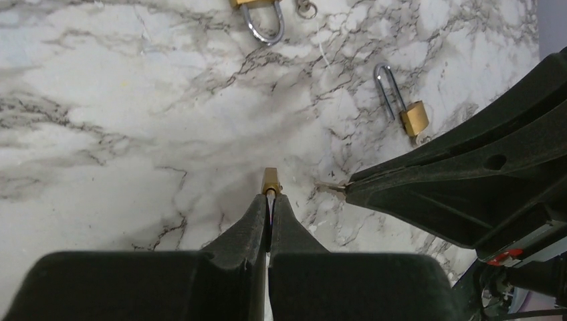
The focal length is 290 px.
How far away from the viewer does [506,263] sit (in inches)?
6.31

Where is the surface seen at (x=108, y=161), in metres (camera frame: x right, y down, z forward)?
(-0.089, -0.001, 0.145)

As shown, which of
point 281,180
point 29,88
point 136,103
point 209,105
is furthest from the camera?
point 281,180

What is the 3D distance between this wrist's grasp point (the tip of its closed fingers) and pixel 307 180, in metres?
0.08

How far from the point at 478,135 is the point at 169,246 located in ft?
0.58

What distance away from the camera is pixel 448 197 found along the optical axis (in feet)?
0.53

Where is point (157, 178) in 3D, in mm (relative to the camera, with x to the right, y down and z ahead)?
(-71, 8, 159)

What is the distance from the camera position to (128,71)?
14.9 cm

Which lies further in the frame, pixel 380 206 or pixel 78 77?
pixel 380 206

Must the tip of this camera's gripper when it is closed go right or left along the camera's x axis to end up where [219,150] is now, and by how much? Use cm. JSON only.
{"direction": "left", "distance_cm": 3.4}

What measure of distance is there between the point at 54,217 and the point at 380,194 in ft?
0.55

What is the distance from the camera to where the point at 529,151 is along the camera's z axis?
0.12m

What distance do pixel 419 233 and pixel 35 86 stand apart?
1.110 ft

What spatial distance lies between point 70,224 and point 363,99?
22.5cm

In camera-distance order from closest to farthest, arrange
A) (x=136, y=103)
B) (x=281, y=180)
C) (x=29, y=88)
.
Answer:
1. (x=29, y=88)
2. (x=136, y=103)
3. (x=281, y=180)

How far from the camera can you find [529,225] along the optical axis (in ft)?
0.46

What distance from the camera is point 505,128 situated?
13.9cm

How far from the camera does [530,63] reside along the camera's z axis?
1.700 feet

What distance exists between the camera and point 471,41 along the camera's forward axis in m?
0.38

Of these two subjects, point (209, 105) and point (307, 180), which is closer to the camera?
point (209, 105)

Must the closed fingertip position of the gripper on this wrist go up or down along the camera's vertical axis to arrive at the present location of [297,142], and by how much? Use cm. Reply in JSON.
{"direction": "up", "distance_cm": 3.4}

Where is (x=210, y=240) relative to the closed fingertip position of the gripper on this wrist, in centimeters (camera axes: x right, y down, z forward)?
(-3.9, 2.8, 2.8)

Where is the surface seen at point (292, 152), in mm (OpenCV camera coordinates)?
(5, -9, 212)

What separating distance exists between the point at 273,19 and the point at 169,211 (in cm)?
14.4

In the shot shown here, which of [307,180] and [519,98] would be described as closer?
[519,98]

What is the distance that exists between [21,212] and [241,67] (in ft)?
0.44

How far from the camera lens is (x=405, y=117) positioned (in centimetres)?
28.3
